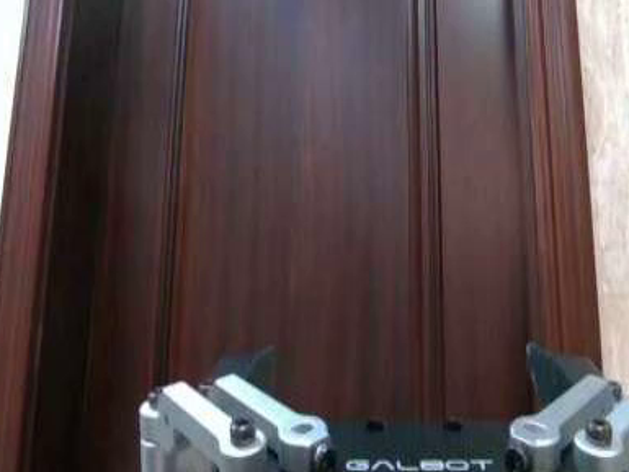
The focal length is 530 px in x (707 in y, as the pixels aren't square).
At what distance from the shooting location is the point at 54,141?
82.3cm

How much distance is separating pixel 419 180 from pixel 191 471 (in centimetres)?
62.7

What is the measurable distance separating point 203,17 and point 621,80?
25.52 inches

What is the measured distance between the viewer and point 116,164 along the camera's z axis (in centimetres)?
91.4

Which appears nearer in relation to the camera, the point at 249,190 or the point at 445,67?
the point at 445,67

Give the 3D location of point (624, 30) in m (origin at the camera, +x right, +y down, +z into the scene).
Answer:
(0.379, -0.188, 0.598)

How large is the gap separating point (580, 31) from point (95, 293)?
0.769 metres

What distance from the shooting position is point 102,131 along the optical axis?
903 mm

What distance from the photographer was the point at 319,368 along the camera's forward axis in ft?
2.518

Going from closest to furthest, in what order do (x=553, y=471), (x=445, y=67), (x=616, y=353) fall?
(x=553, y=471), (x=616, y=353), (x=445, y=67)

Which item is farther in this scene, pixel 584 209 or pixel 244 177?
pixel 244 177

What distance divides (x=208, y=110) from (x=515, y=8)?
48.9 cm

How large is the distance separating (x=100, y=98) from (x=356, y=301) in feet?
1.628

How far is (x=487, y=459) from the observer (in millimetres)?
126

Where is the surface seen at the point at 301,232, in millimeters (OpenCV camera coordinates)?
(-17, -6, 800)

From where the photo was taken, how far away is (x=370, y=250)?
764 mm

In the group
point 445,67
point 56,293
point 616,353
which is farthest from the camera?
point 56,293

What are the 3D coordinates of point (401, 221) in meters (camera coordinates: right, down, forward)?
(0.125, -0.017, 0.754)

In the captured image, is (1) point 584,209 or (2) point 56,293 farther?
(2) point 56,293

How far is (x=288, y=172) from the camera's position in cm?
81.8

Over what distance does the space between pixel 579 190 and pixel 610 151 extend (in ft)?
0.201

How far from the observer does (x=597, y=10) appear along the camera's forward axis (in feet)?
2.003

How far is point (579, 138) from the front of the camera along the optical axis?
57.9cm
